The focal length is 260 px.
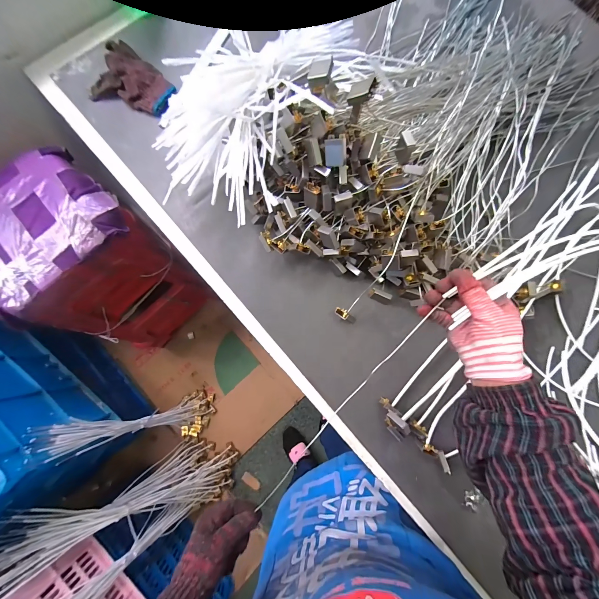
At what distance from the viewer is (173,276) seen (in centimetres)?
79.0

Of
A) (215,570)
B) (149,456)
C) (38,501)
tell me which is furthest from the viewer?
(149,456)

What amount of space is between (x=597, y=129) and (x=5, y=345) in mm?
1560

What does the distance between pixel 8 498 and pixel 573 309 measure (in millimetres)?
1192

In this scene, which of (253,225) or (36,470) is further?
(36,470)

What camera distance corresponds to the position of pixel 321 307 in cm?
48.6

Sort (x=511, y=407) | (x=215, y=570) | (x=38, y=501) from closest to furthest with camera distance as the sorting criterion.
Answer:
(x=511, y=407), (x=215, y=570), (x=38, y=501)

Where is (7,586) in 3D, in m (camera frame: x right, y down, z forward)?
(-0.621, 0.612, 0.548)

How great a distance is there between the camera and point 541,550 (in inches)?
9.68

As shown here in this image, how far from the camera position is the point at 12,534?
56.1 centimetres

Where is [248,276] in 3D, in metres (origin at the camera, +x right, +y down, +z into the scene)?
(-0.094, -0.043, 0.480)

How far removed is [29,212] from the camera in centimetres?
55.1

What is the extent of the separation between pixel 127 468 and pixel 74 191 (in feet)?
3.96

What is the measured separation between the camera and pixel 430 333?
452 millimetres

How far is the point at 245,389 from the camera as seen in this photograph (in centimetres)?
113.7

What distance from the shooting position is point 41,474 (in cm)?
58.1

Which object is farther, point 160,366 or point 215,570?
point 160,366

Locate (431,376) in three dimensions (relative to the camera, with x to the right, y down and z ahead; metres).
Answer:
(0.225, 0.132, 0.440)

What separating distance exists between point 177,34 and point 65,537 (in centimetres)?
119.8

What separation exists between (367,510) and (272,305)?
45.5 centimetres

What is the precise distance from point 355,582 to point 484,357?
0.858ft

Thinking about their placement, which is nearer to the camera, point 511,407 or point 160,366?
point 511,407

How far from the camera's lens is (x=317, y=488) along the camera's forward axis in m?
0.65
